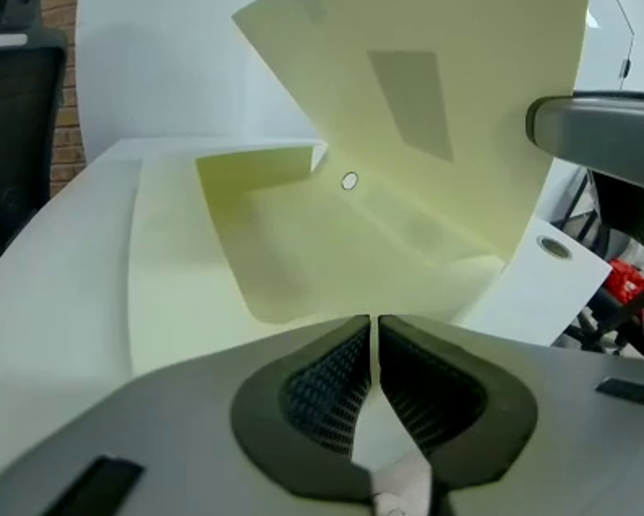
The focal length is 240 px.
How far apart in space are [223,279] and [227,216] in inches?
6.71

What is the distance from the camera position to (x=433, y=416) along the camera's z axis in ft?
0.26

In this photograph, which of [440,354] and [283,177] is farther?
[283,177]

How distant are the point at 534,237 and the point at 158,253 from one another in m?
0.46

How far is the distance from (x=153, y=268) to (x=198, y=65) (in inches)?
19.41

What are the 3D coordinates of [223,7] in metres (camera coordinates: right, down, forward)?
(-0.227, -0.470, 0.318)

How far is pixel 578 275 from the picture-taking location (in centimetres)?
23.2

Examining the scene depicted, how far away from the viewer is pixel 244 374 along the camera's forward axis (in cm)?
7.5

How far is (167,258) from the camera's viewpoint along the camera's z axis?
142 millimetres

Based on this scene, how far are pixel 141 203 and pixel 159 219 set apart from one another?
3.4 centimetres

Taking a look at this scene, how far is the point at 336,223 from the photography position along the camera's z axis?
0.29 m

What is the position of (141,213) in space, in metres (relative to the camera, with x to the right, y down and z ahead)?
(-0.138, -0.027, 0.170)

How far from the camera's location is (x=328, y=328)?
0.10 metres

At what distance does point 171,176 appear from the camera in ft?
0.71

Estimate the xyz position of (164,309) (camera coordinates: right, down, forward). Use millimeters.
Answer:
(-77, 28, 117)

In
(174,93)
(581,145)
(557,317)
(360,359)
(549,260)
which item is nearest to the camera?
(581,145)

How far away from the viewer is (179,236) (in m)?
0.16

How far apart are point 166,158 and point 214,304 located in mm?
220

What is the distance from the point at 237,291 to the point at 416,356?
0.299 feet

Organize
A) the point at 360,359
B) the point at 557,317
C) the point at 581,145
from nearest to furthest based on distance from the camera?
the point at 581,145, the point at 360,359, the point at 557,317

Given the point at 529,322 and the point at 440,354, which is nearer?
the point at 440,354

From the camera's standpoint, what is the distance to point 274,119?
1.730ft

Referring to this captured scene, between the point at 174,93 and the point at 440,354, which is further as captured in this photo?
the point at 174,93
